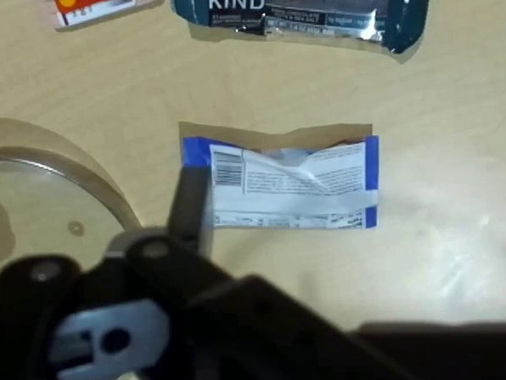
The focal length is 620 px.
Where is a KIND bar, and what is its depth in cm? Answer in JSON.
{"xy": [254, 6], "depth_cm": 39.9}
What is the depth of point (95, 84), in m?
0.433
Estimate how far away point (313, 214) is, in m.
0.439
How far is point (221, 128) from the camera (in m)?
0.440
